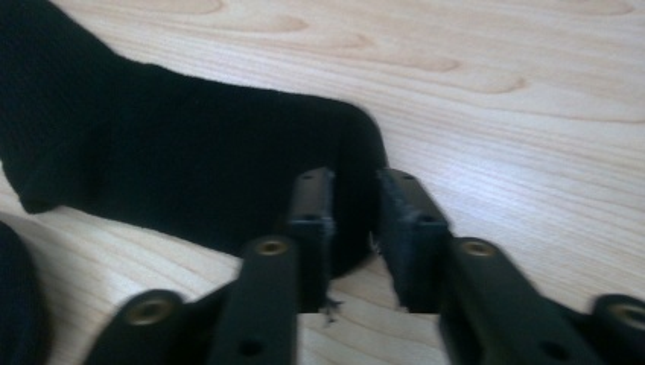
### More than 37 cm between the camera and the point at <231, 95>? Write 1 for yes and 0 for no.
0

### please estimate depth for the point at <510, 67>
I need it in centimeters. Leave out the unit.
16.9

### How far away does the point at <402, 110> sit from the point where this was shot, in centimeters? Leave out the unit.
16.4

